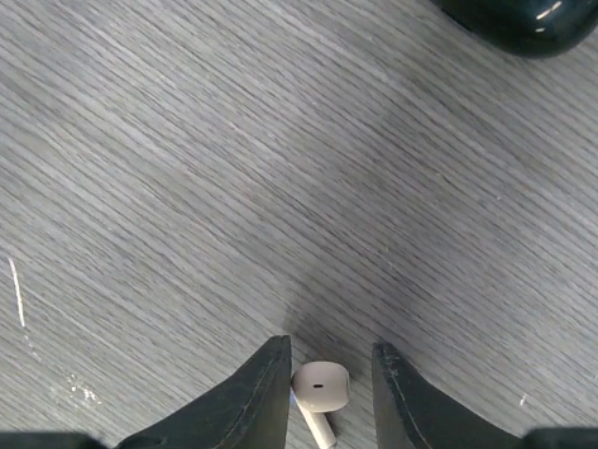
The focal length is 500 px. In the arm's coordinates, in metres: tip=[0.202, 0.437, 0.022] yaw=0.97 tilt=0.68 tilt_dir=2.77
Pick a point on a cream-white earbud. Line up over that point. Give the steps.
Cream-white earbud: at (320, 383)
Where the gripper would land: (331, 349)
Offset right in the picture ≈ -0.002 m
Offset up in the picture ≈ -0.008 m
Picture right, in the arm's axes = (cos(yaw), sin(yaw)) = (cos(0.97), sin(0.97)) = (0.565, 0.825)
Picture up, in the arm's axes = (-sin(yaw), cos(yaw)) = (-0.825, 0.565)
Move = offset right * picture right + offset up * picture up = -0.002 * (0.565, 0.825) + (-0.008) * (-0.825, 0.565) = (0.005, -0.006) m
Goal = tip + move = (0.202, 0.437) + (0.005, -0.006) = (0.207, 0.431) m
Length of the move = sqrt(0.005^2 + (-0.006)^2) = 0.008 m
Lined up to begin with (within 0.02 m)? 0.008 < 0.02, so yes
